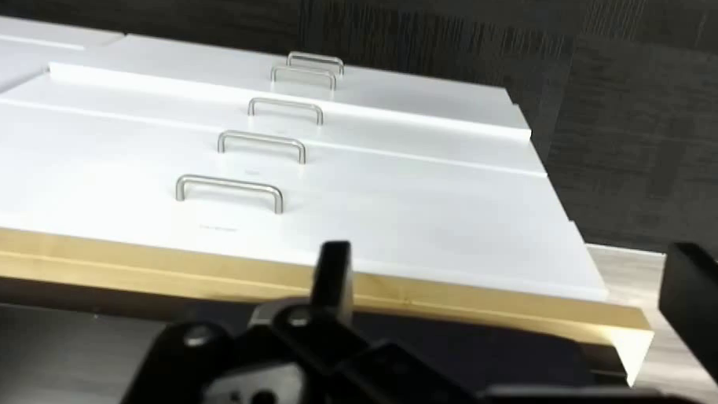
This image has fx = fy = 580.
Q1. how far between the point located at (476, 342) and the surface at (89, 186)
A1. 43.4 cm

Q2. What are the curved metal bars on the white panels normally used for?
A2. They are handles for pulling drawers or doors open.

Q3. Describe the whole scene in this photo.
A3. A piece of furniture with white panels, metal bar handles and a tan, wood-coloured edge is seen at an angle. Dark, textured flooring lies beyond it, with a patch of lighter floor at the right. Black gripper parts are blurred in the foreground.

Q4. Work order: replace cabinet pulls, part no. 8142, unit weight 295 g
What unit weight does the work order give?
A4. 295 g

